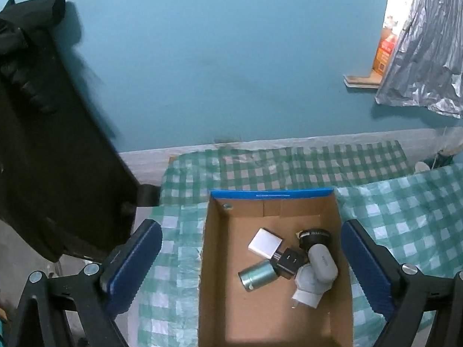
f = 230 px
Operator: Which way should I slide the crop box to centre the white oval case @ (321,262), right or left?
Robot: right
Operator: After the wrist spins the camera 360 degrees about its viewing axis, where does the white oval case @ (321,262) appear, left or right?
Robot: right
